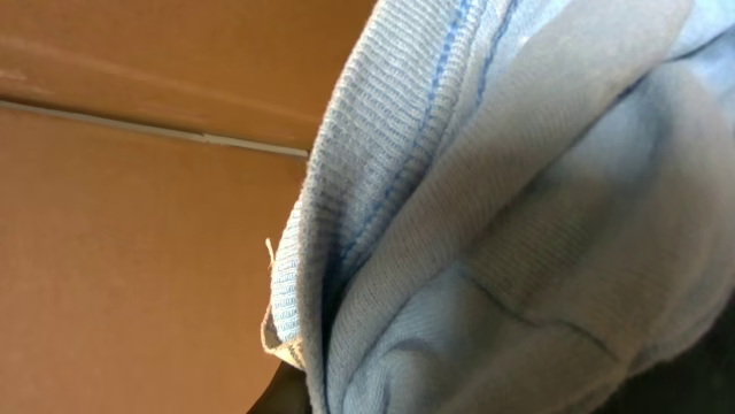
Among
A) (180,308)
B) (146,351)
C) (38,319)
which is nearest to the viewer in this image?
(38,319)

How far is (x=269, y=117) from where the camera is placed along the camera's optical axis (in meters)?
0.331

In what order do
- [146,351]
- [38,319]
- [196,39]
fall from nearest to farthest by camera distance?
[196,39] < [38,319] < [146,351]

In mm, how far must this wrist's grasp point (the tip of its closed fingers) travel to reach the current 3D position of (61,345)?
273

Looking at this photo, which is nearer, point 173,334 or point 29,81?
point 29,81

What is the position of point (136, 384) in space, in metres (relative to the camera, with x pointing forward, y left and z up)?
(0.280, 0.177, -0.134)

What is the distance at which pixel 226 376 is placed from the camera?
323 millimetres

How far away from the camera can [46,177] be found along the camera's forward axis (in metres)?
0.267

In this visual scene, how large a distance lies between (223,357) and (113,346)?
0.279 feet

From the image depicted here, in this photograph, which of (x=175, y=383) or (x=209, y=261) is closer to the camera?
(x=175, y=383)

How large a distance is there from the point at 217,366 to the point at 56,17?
0.884 ft

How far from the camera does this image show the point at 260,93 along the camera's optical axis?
0.931ft

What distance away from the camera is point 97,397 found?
263 mm

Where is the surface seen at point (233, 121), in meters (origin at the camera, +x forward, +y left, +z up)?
(0.330, 0.120, 0.077)

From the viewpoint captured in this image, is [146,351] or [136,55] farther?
[146,351]

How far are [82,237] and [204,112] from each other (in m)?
0.132

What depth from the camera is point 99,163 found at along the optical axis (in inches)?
11.50

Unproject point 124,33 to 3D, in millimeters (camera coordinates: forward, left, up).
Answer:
(199, 132, 94)

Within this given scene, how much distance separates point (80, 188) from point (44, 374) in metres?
0.131

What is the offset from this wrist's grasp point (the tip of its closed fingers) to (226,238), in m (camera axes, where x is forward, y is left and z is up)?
(0.258, 0.134, 0.005)

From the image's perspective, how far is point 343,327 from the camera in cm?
8.3

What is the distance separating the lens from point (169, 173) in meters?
0.328

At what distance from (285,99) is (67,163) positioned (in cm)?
17.0

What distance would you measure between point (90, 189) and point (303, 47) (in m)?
0.202

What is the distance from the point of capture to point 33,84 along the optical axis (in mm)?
236

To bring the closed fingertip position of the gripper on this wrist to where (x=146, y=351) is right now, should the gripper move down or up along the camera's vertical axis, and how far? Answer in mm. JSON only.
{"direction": "down", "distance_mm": 78}
